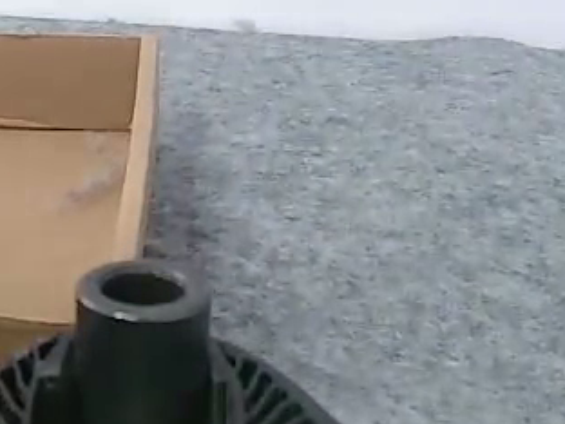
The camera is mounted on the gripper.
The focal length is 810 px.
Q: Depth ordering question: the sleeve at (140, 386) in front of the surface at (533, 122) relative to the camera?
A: Yes
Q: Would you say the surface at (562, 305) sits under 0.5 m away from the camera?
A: Yes
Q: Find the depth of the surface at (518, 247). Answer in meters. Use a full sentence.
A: The distance between the lens and the surface at (518, 247) is 0.273 m.
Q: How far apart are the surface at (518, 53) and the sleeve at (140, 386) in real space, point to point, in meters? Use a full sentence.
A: The segment joining the surface at (518, 53) and the sleeve at (140, 386) has a length of 0.346 m.
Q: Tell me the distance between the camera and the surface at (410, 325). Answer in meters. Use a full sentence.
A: The surface at (410, 325) has a depth from the camera of 0.236 m.
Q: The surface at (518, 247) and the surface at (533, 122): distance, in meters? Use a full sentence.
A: Taking depth into account, the surface at (518, 247) and the surface at (533, 122) are 0.094 m apart.
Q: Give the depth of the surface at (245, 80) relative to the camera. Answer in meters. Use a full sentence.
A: The distance from the camera to the surface at (245, 80) is 0.367 m.
